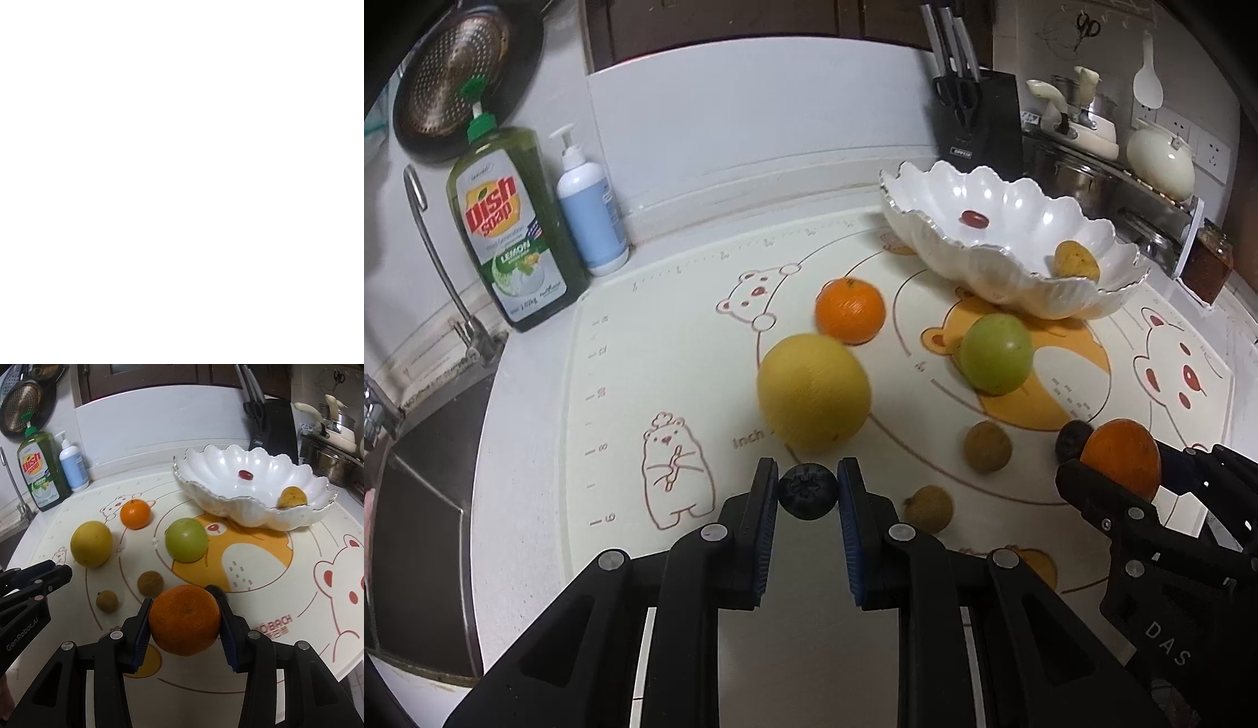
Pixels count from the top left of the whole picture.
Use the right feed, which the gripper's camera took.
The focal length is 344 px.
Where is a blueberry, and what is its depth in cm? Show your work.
Location: (807, 491)
Opposite edges: (807, 462), (807, 521)
Apparent size = 521 - 462 = 59 px
Physical size: about 2.1 cm
Depth = focal length * physical size / apparent size = 344 * 2.1 / 59 = 12.2 cm
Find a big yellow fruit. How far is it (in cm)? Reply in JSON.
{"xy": [814, 392], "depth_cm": 14.4}
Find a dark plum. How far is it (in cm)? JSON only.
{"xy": [1071, 440], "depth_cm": 14.6}
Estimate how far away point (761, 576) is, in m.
0.071
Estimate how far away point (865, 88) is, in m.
0.366
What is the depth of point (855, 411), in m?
0.152
